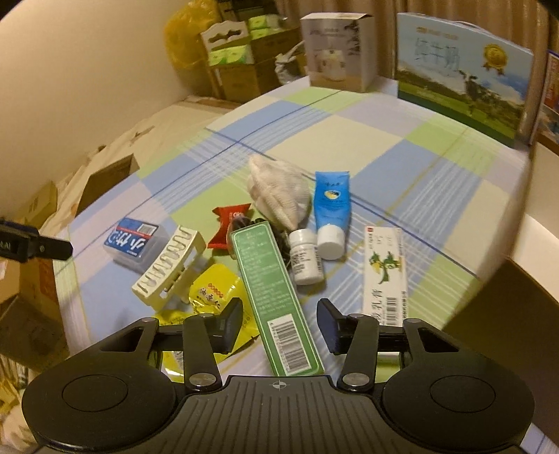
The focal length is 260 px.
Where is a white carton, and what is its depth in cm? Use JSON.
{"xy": [340, 41], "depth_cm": 41.7}
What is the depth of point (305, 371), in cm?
14.2
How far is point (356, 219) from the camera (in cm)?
28.3
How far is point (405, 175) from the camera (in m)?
0.317
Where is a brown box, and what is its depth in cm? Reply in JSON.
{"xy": [493, 320], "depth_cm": 12.0}
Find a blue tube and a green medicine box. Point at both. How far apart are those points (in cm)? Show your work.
Blue tube: pixel (332, 204), depth ≈ 29.1 cm
Green medicine box: pixel (290, 347), depth ≈ 15.0 cm
Offset in the image plane ≈ 12.0 cm
Depth offset = 29.1 − 15.0 = 14.1 cm
Distance = √(offset in the image plane² + depth offset²) = √(12.0² + 14.1²) = 18.5 cm
